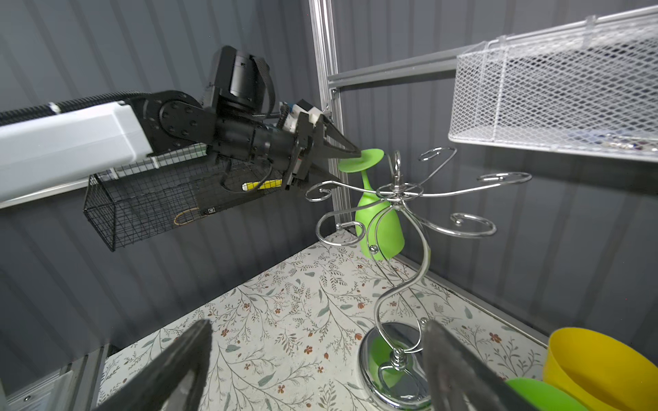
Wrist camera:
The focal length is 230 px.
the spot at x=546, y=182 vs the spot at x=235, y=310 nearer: the spot at x=546, y=182
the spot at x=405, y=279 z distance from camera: 0.591 m
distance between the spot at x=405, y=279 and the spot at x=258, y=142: 0.493 m
